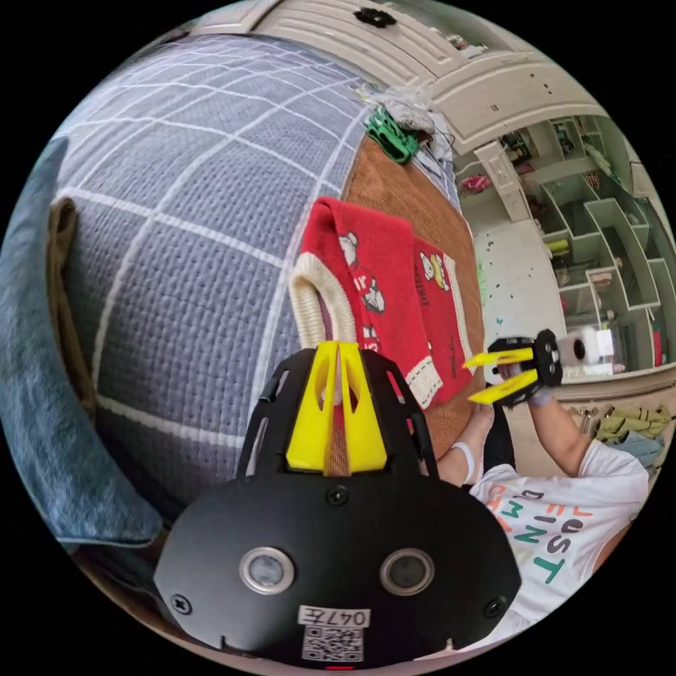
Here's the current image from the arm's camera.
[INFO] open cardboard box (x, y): not found
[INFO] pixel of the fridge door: not in frame
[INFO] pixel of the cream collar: (313, 296)
